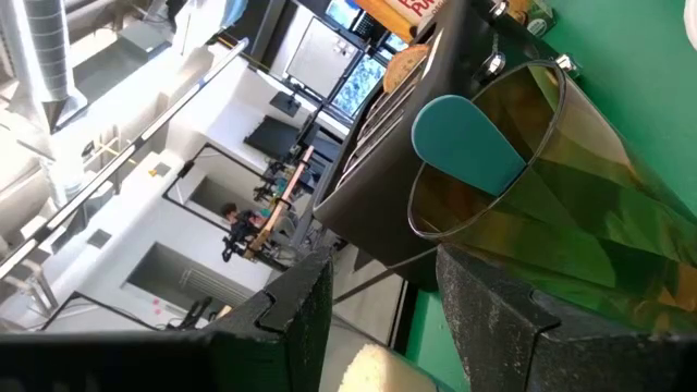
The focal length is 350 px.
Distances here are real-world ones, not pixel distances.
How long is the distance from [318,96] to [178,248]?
268.9 cm

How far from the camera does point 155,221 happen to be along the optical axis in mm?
4270

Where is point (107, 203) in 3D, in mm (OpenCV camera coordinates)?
(-2930, 42, 4188)

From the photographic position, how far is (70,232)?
155.67 inches

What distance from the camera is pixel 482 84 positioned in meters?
0.25

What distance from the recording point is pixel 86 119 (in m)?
3.02

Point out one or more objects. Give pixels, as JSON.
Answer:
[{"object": "amber glass", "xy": [546, 207]}]

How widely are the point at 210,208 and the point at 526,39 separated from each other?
4.34m

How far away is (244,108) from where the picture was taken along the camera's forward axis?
15.603 feet

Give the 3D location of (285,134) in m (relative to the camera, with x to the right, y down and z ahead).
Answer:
(-0.840, -0.829, 4.495)

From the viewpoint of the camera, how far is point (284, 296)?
0.234 feet

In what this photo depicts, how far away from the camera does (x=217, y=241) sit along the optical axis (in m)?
4.37

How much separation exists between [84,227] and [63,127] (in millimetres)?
1804

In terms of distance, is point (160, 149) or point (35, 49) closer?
point (35, 49)

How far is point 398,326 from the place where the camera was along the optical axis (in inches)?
15.89

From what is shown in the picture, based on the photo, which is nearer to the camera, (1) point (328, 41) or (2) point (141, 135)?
(2) point (141, 135)

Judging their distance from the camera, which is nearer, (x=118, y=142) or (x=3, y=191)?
(x=3, y=191)

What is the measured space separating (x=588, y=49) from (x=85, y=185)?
4351 mm
